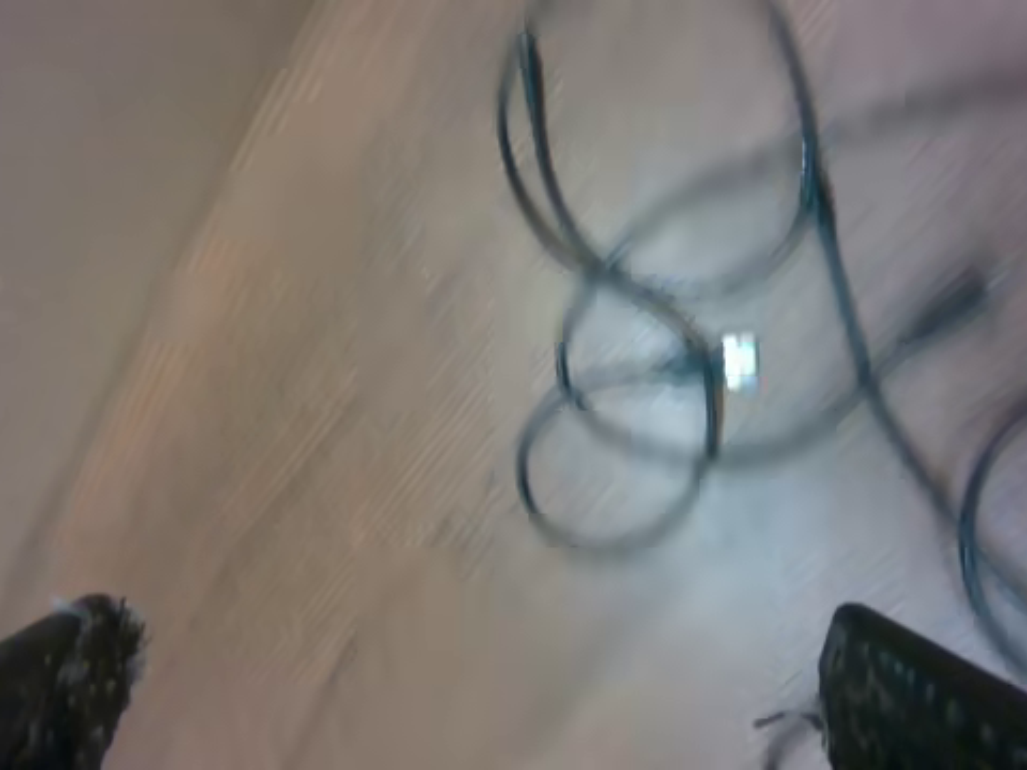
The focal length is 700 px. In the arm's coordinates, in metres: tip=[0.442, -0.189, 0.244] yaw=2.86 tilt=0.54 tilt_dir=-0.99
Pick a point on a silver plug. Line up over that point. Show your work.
Silver plug: at (734, 362)
Spot straight below the gripper: (715, 414)
Gap right in the image ≈ 0.008 m
Gap up in the image ≈ 0.024 m
Image right, in the arm's axes = (cos(yaw), sin(yaw)) = (cos(2.86), sin(2.86)) = (-0.961, 0.278)
Image up, in the arm's axes = (-sin(yaw), cos(yaw)) = (-0.278, -0.961)
Move = gap right × image right + gap up × image up = 0.008 × (-0.961, 0.278) + 0.024 × (-0.278, -0.961) = (-0.014, -0.021) m
Target = tip + move = (0.442, -0.189) + (-0.014, -0.021) = (0.428, -0.210) m
Length of the move = √((-0.014)² + (-0.021)²) = 0.025 m
Lined up before the move (within 0.02 m)? 0.025 ≥ 0.02, so no
